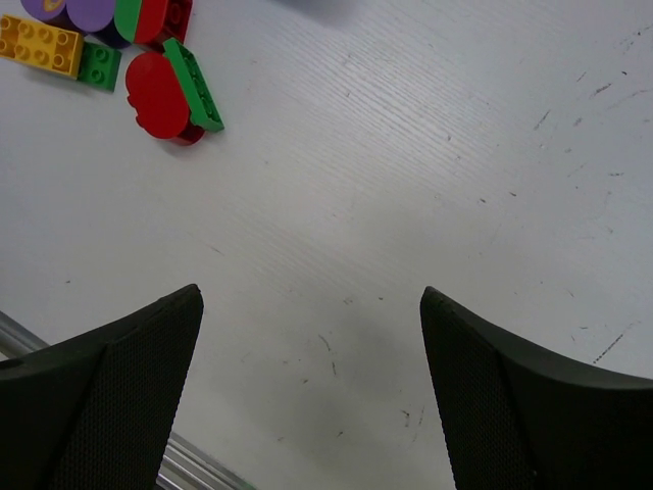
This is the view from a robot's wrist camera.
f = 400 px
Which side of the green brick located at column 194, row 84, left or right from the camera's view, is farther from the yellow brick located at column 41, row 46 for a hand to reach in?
right

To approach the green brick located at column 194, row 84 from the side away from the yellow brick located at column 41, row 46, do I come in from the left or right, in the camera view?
right

